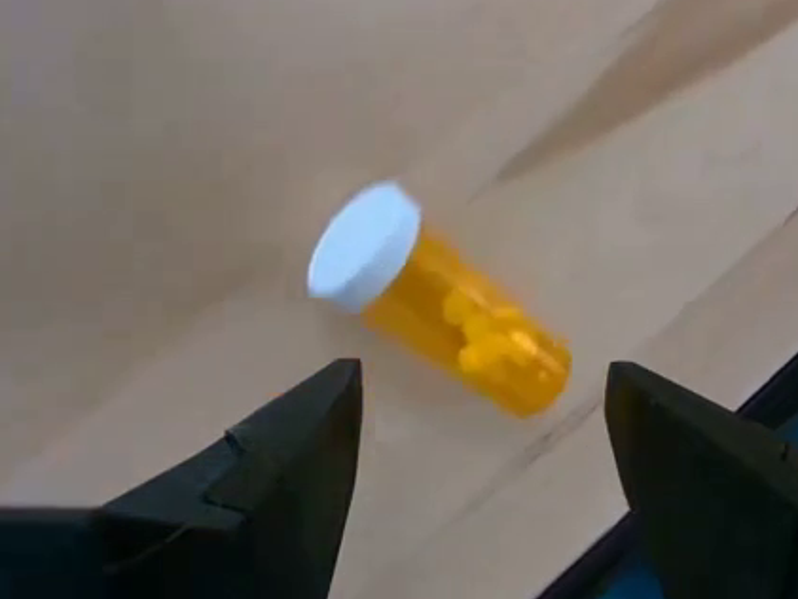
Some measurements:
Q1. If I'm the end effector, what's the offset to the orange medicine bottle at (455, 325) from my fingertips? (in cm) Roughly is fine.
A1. 1cm left, then 0cm up, then 3cm forward.

